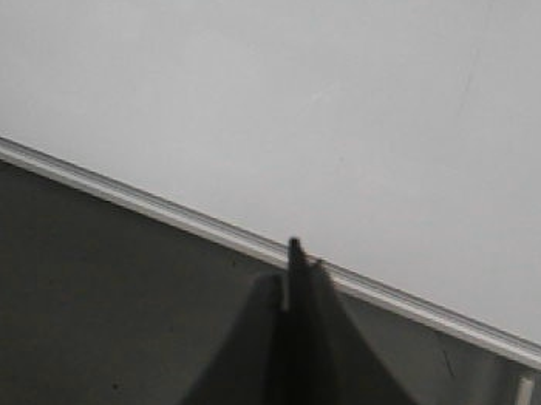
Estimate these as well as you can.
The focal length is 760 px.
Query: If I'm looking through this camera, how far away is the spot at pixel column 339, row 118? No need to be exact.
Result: Around 16 inches.
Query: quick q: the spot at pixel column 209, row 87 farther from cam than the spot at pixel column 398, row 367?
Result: no
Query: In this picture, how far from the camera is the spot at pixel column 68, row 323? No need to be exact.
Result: Roughly 45 inches.
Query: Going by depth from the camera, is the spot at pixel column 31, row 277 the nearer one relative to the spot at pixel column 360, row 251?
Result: no
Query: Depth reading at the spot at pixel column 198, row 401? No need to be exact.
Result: Looks like 3 inches.
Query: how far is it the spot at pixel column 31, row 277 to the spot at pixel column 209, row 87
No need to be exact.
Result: They're about 32 inches apart.
